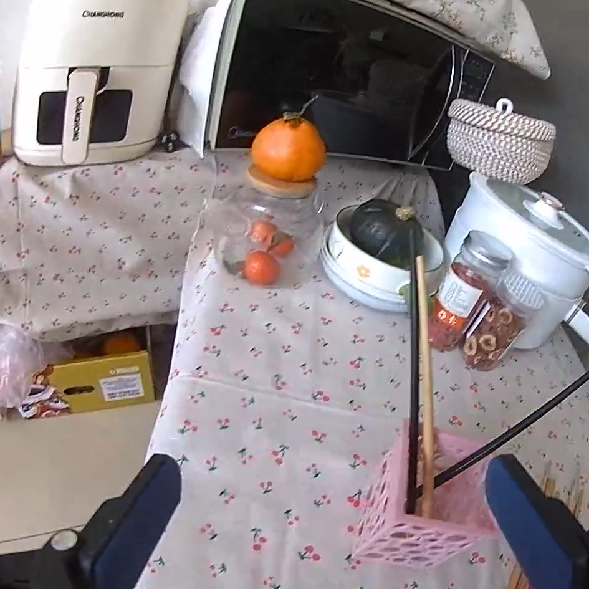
### Any idea how wide the dark squash at pixel (381, 229) is? I need it in inches. Reply in plain English.
The span of the dark squash at pixel (381, 229) from edge to edge is 3.7 inches.

### Between the dark squash at pixel (381, 229) and the pink perforated holder, what's closest to the camera? Reply in plain English.
Between the pink perforated holder and the dark squash at pixel (381, 229), the nearer to the camera turns out to be the pink perforated holder.

